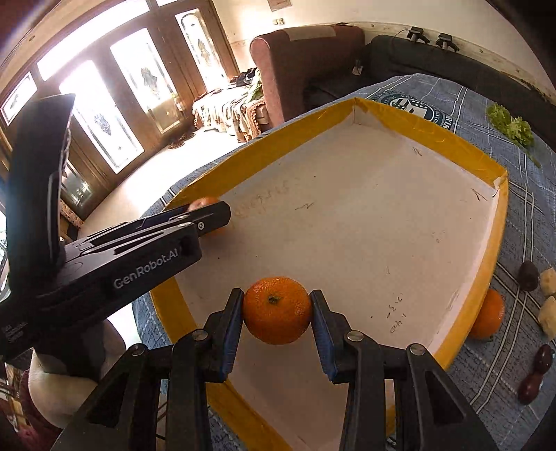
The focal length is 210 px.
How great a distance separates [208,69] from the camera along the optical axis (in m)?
2.111

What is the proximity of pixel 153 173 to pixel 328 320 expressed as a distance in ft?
8.229

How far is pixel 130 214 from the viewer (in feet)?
5.562

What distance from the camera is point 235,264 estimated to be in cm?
16.6

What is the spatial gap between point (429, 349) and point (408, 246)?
0.079 m

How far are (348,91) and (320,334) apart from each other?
1316mm

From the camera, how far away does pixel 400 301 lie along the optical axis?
0.121 m

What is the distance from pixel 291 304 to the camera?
0.100m

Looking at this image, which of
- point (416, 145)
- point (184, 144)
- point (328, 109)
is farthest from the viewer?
point (184, 144)

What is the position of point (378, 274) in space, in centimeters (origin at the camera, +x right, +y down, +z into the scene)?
(7.3, 2.4, 13.5)

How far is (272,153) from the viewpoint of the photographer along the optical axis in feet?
0.714

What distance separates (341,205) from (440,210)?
0.096 metres

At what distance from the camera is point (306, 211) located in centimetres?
18.0

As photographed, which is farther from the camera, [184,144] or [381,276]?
[184,144]

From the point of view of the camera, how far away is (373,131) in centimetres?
22.7

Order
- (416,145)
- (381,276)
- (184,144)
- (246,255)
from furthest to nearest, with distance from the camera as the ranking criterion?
(184,144), (416,145), (246,255), (381,276)

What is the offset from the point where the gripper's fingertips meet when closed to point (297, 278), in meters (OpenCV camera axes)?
(0.015, -0.009, 0.019)

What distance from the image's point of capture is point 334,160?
0.210 meters

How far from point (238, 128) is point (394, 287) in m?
1.796

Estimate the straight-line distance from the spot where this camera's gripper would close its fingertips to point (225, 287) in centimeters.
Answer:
4.7

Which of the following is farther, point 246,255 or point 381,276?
point 246,255

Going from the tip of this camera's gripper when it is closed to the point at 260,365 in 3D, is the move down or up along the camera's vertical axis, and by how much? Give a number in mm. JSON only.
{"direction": "down", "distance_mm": 44}

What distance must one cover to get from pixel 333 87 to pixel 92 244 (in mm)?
1319

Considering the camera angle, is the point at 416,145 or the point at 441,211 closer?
the point at 441,211

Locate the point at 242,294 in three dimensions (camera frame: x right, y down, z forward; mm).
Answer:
(-17, 29, 111)

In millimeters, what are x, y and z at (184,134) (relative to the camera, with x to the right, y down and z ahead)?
(-1194, -1403, 2410)

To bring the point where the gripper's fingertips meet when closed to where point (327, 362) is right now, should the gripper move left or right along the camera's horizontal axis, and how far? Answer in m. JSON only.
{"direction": "right", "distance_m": 0.019}
